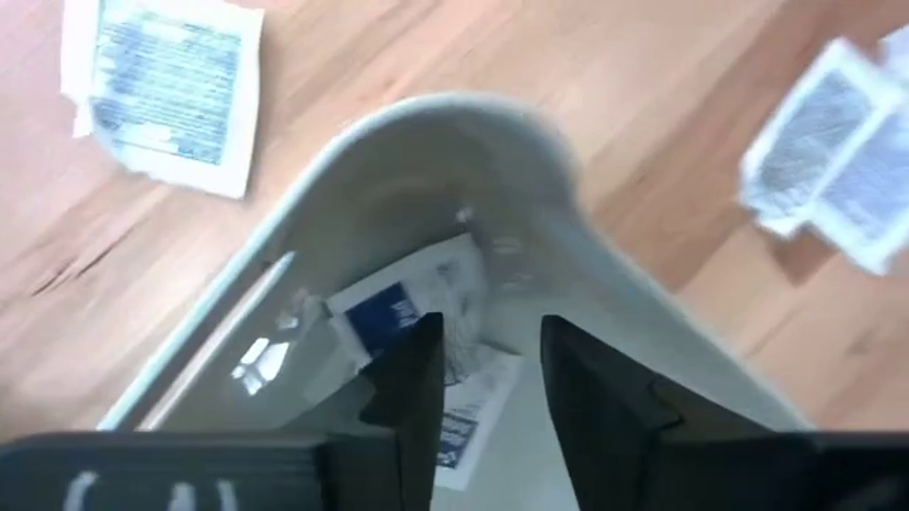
> Where does the blue-printed white packet at column 433, row 283 sit, left or right, with respect to the gripper?
left
> how far do I still have to push forward to be even with the blue-printed white packet at column 433, row 283
Report lengths in inches. Leave out the unit.
1.3
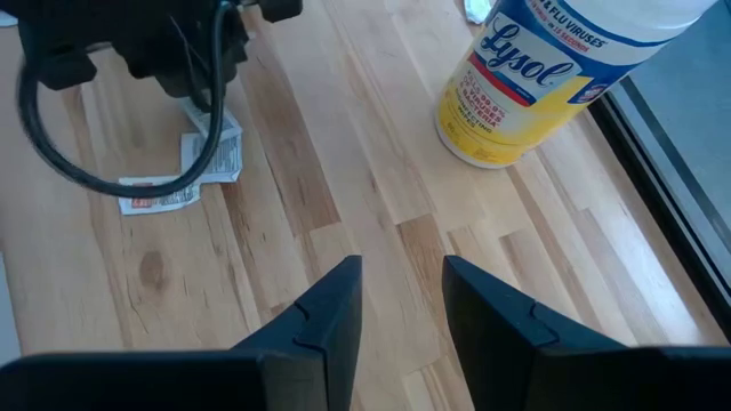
> Where does the small white packet at column 133, row 206 sit, left or right, with respect to the gripper?
left
> how far do I still have to push forward to be even with the small white packet at column 133, row 206
Report lengths in inches. Leave out the unit.
7.1
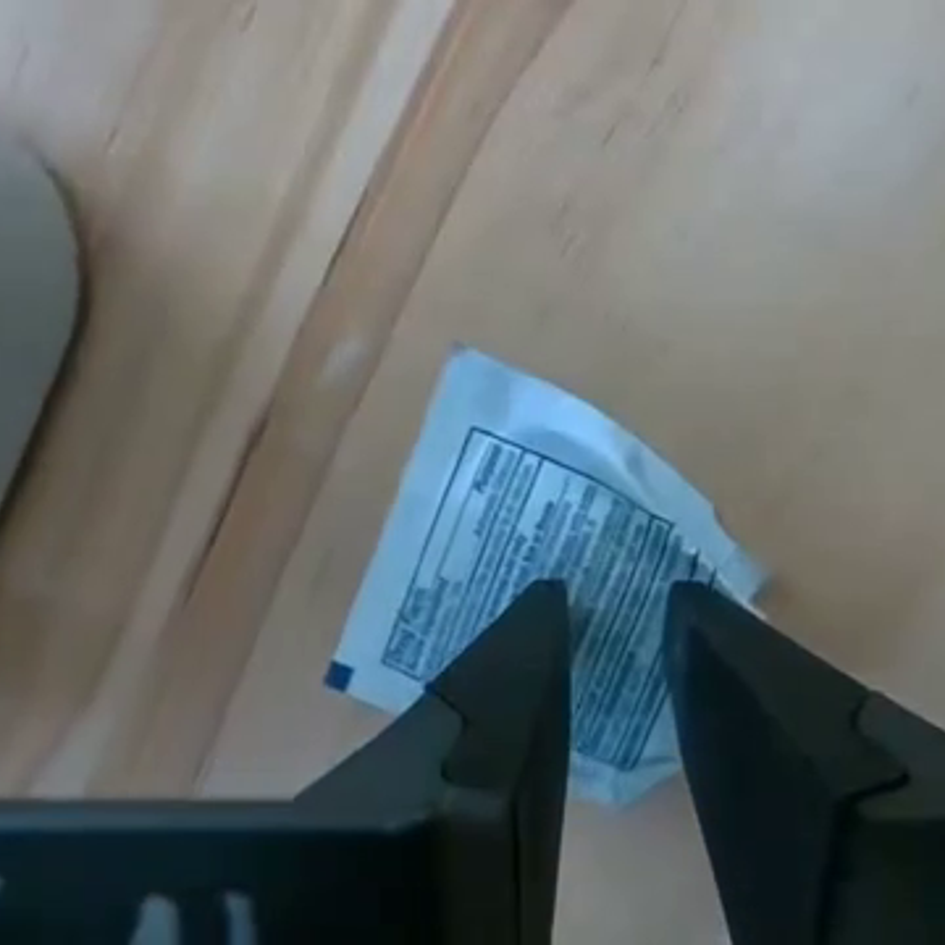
> Where does the white packet sit, left or right, with respect to the gripper?
left
> how far do I still have to push forward to be even with the white packet
Report lengths in inches. Leave out the unit.
0.3
